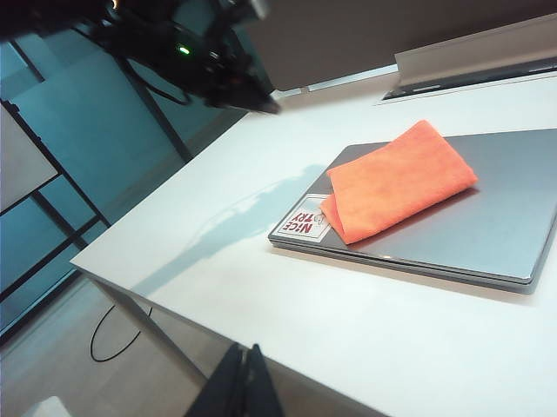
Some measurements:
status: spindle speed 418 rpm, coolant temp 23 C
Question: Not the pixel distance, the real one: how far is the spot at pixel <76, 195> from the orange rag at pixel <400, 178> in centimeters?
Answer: about 288.5 centimetres

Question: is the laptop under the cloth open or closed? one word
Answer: Closed

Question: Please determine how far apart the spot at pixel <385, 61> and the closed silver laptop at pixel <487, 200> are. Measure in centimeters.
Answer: about 57.6 centimetres

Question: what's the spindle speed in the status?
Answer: 418 rpm

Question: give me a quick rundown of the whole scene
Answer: A white table seen at a tilt has a flat grey laptop on it with an orange cloth lying on top. A dark, blurry robot arm or similar device with a small green light reaches in at the upper left. There's a cable on the floor beneath the table and bluish glass panels in the background.

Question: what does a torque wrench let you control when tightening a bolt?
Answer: The tightening torque applied

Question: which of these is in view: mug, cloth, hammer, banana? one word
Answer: Cloth

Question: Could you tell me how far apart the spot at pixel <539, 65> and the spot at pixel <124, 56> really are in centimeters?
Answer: about 61.2 centimetres

